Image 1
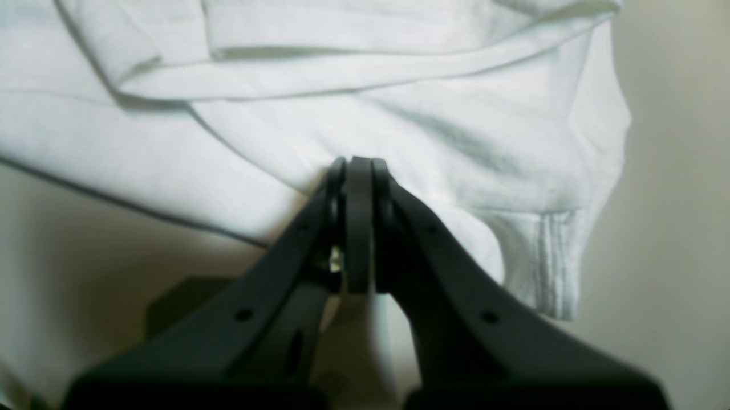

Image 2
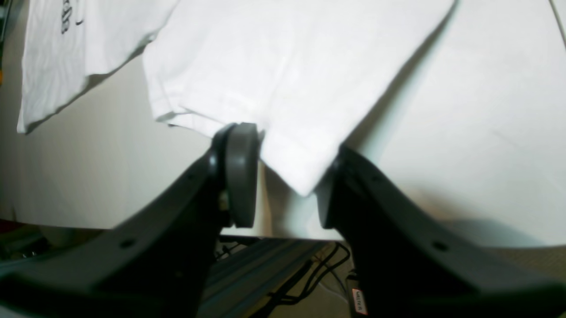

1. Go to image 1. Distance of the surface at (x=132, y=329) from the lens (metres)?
0.106 meters
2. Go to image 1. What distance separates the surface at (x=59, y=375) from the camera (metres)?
0.101 meters
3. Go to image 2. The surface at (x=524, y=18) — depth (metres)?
0.083 meters
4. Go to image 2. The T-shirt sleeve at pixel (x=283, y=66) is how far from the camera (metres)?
0.130 meters
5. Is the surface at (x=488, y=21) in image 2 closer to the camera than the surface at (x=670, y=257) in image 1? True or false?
true
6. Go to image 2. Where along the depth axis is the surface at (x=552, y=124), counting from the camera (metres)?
0.081 meters
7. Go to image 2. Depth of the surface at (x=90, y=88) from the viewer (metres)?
0.263 meters
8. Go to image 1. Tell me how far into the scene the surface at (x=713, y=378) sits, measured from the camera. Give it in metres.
0.183 meters
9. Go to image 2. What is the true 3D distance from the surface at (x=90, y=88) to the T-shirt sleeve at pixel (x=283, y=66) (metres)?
0.251 meters
